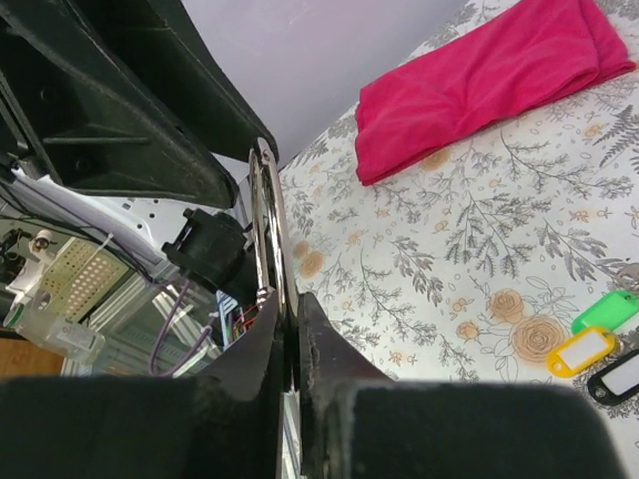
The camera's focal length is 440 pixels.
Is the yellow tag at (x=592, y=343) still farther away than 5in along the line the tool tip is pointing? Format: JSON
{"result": false}

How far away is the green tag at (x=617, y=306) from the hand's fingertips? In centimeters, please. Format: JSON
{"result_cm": 28.3}

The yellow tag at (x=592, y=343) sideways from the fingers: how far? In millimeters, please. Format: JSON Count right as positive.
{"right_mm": 210}

